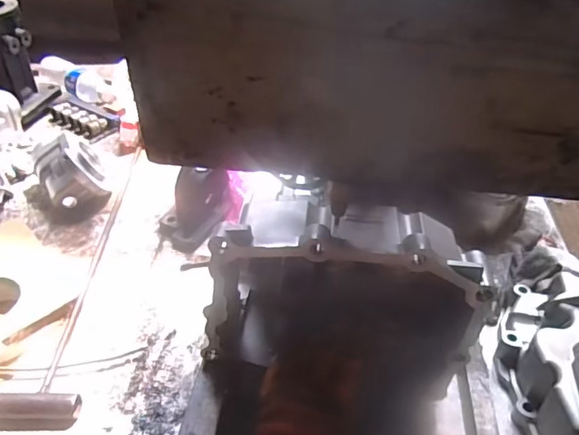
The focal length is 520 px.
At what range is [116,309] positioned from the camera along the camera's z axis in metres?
0.63

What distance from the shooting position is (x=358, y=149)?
0.889 ft

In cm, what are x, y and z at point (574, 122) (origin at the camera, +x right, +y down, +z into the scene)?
(13.9, -4.6, 25.1)

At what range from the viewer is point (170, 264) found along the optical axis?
0.71m

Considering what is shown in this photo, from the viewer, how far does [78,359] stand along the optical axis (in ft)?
1.90

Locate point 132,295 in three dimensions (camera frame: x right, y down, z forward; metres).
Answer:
(-0.198, 0.099, 0.653)

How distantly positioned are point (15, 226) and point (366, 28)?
0.71 meters

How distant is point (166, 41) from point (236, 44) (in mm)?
35

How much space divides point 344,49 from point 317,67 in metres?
0.02

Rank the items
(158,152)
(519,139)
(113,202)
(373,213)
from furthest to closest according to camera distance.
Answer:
(113,202)
(373,213)
(158,152)
(519,139)

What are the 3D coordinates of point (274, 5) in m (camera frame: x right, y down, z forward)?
(-0.007, -0.093, 0.226)

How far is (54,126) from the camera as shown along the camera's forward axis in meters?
1.03

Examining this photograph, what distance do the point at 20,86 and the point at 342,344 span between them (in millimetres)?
857

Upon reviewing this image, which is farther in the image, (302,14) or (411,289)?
(411,289)

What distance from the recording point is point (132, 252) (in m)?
0.72

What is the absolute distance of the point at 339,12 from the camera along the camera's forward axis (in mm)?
224

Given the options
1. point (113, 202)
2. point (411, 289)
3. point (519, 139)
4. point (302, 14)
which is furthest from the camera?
point (113, 202)

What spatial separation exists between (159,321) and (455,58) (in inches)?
19.75

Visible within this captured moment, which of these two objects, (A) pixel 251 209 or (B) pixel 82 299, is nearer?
(A) pixel 251 209

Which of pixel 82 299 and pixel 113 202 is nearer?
pixel 82 299

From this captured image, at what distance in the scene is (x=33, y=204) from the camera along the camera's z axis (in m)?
0.81

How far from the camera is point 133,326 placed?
0.62m

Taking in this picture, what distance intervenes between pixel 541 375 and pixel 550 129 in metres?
0.36
